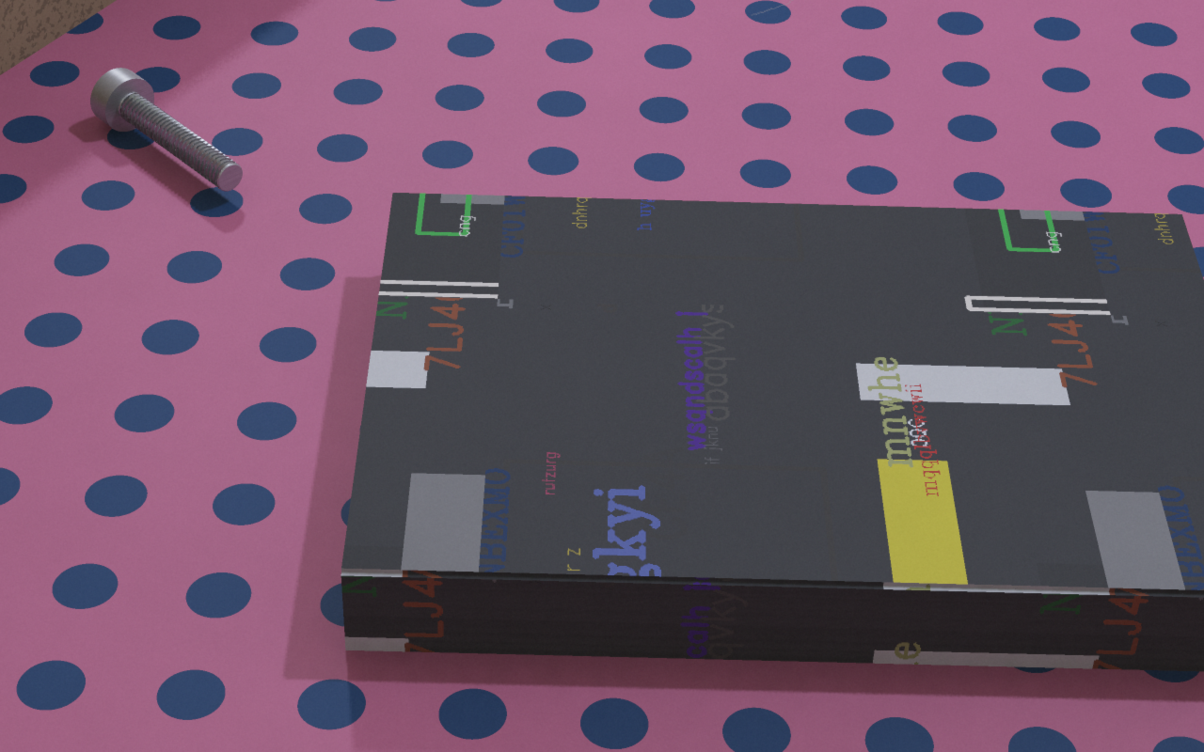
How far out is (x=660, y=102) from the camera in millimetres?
619

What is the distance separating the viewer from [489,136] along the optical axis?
60.3 cm

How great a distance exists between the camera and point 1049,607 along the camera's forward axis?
1.470 feet

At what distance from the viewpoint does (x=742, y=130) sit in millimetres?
609

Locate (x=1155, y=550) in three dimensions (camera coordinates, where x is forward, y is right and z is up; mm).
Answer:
(455, 111, -35)

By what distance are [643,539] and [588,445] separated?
1.19 inches

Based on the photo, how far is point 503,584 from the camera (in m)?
0.445

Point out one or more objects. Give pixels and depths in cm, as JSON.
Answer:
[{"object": "bolt", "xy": [139, 111], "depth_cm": 58.9}]

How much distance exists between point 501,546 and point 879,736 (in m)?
0.083

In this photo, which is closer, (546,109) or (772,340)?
(772,340)

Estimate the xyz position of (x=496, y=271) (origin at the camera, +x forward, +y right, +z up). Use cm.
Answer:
(52.1, -2.4, 2.4)

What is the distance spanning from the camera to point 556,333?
50.3 cm

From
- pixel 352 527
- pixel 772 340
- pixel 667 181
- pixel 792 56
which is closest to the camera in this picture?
pixel 352 527

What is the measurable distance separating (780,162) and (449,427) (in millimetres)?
159

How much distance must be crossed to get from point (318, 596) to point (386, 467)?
0.030 m

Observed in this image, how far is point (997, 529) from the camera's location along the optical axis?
18.03 inches

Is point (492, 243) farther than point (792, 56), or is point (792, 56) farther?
point (792, 56)

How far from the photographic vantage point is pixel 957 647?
455 mm
